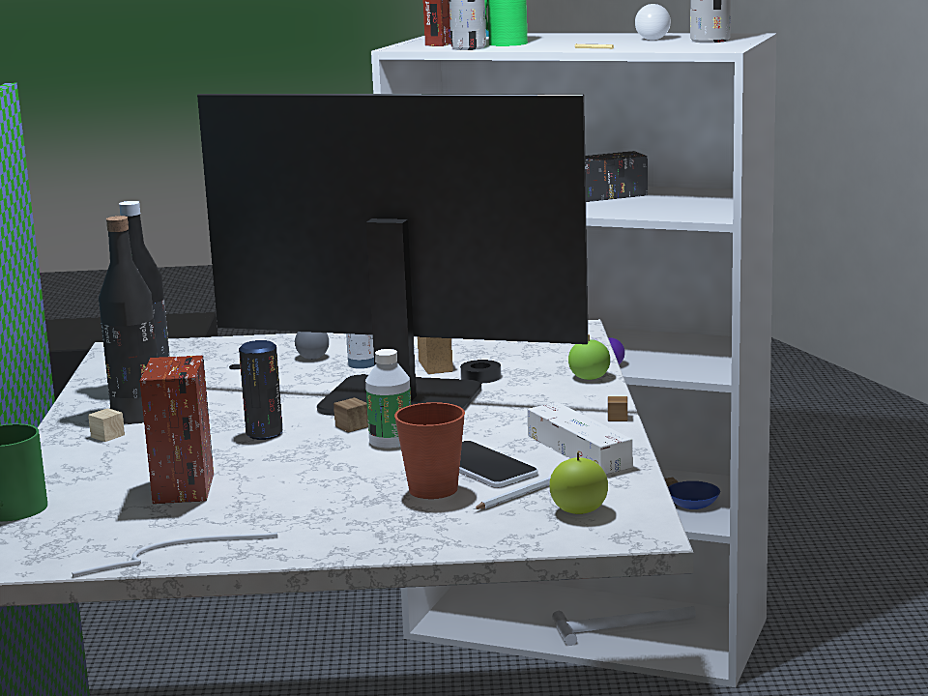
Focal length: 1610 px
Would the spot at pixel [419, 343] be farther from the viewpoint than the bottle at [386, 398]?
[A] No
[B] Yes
B
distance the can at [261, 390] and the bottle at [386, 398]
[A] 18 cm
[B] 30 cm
A
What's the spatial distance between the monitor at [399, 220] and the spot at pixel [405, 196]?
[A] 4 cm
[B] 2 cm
A
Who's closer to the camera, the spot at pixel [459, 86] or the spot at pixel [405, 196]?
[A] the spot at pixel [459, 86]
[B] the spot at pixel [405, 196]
B
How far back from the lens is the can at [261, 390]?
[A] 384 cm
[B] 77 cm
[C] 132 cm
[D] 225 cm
D
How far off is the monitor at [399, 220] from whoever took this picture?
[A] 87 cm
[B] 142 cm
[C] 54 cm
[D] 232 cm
D
